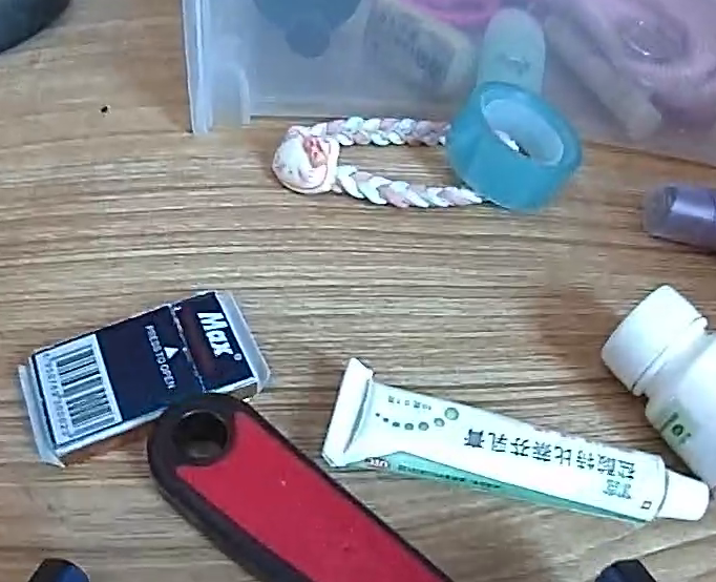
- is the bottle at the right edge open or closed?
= Closed
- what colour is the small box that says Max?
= It's dark blue with white lettering.
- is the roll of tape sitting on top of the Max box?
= No, it's by the braided loop.
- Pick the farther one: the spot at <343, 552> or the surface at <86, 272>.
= surface at <86, 272>
